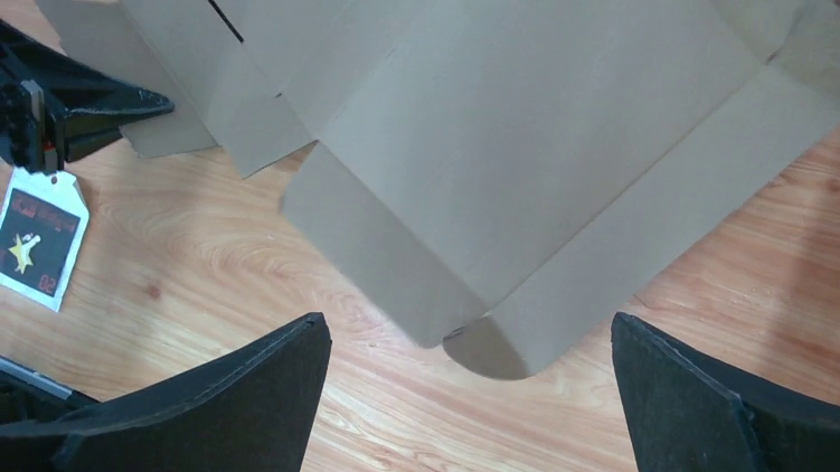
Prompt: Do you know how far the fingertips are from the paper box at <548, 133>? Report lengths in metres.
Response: 0.233m

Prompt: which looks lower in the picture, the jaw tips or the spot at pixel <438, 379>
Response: the spot at pixel <438, 379>

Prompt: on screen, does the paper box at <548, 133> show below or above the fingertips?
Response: above

